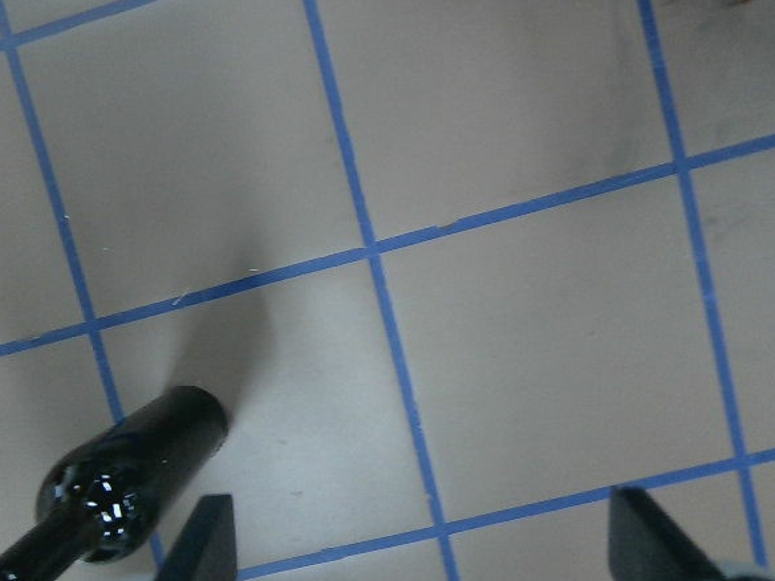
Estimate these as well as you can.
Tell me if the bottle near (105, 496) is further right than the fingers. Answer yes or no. no
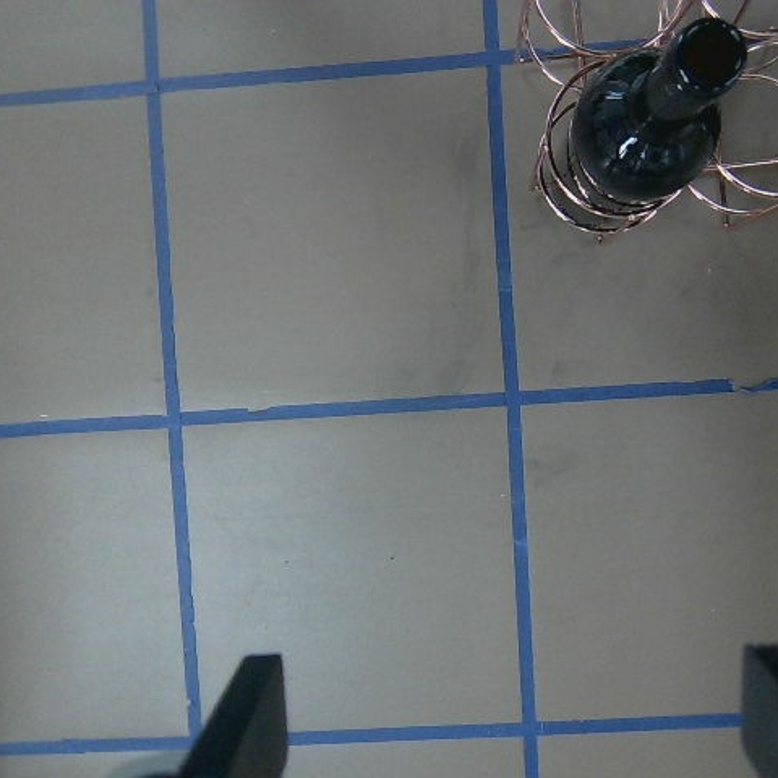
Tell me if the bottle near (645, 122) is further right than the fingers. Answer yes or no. yes
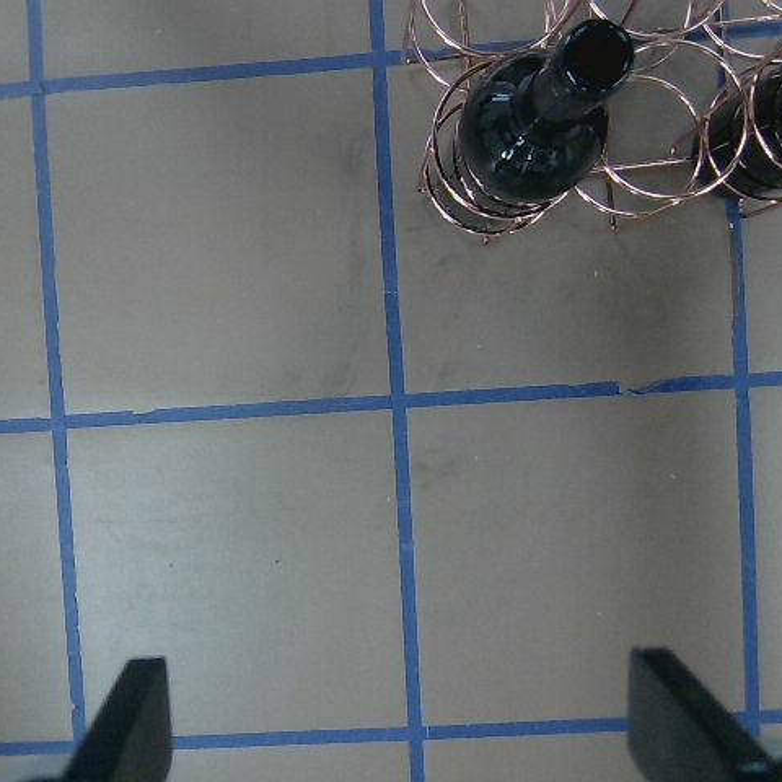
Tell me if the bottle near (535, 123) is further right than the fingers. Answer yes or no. yes
